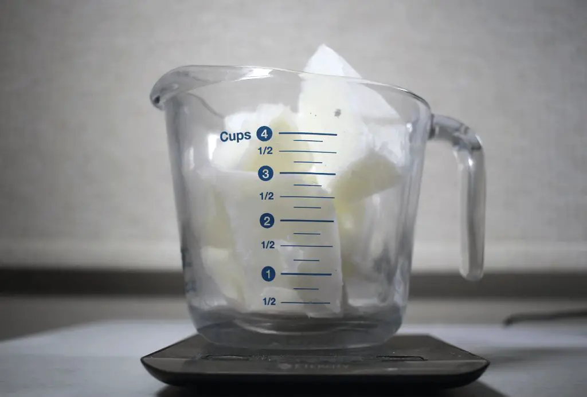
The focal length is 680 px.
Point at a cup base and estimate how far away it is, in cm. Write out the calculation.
Location: (303, 330)
Opposite edges: (199, 332), (398, 327)
Apparent size = √((398 − 199)² + (332 − 327)²) = 199 px
Actual size ≈ 11.0 cm
Distance = focal length × actual size / apparent size = 680 × 11.0 / 199 = 37.6 cm
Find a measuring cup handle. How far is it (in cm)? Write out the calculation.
Location: (468, 191)
Opposite edges: (457, 120), (479, 278)
Apparent size = √((479 − 457)² + (278 − 120)²) = 160 px
Actual size ≈ 10.4 cm
Distance = focal length × actual size / apparent size = 680 × 10.4 / 160 = 44.2 cm
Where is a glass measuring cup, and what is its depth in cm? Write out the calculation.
Location: (302, 201)
Opposite edges: (150, 96), (474, 279)
Apparent size = √((474 − 150)² + (279 − 96)²) = 372 px
Actual size ≈ 21.1 cm
Distance = focal length × actual size / apparent size = 680 × 21.1 / 372 = 38.6 cm
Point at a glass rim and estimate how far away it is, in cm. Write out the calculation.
Location: (247, 74)
Opposite edges: (158, 78), (429, 104)
Apparent size = √((429 − 158)² + (104 − 78)²) = 272 px
Actual size ≈ 15.9 cm
Distance = focal length × actual size / apparent size = 680 × 15.9 / 272 = 39.8 cm
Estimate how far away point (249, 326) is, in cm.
37.5
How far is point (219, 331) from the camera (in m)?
0.387
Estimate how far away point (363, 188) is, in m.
0.384
